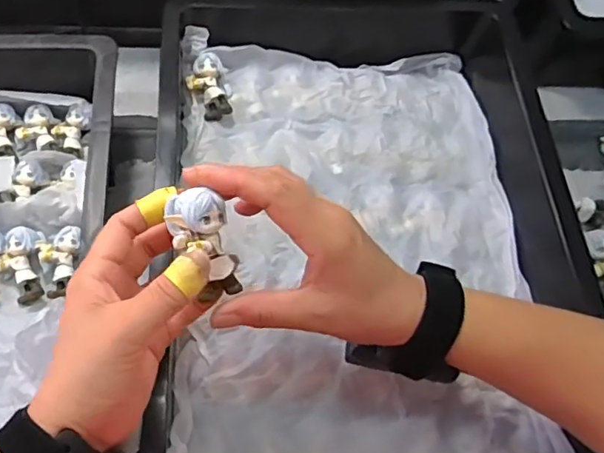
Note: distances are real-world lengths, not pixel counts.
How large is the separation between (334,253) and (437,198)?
228 mm

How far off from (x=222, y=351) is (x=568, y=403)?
0.212m

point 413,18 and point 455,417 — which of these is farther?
point 413,18

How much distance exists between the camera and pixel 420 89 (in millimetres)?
553

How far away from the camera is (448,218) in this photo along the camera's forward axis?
1.606 ft

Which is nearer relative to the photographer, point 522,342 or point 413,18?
point 522,342

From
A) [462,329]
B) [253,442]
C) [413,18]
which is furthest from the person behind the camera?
[413,18]

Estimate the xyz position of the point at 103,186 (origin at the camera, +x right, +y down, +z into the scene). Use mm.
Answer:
(-148, -30, 377)

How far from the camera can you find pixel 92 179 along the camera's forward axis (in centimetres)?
37.9

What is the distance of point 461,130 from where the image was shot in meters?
0.539

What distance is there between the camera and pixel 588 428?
0.336 metres

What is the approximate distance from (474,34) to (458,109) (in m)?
0.069

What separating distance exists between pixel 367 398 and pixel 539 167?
218mm

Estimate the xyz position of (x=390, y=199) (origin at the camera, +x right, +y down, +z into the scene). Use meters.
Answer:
(0.069, -0.022, 0.496)

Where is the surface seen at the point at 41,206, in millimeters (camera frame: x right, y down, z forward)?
(-222, -17, 423)

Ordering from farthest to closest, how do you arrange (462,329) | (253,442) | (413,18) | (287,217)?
(413,18) → (253,442) → (462,329) → (287,217)

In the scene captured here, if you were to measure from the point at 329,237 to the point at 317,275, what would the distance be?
0.071ft

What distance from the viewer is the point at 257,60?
0.538m

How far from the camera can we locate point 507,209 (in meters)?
0.491

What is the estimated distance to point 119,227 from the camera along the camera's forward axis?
0.915 ft

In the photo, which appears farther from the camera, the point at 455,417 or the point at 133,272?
the point at 455,417

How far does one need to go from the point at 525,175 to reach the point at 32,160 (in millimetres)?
408

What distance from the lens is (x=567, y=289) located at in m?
0.421
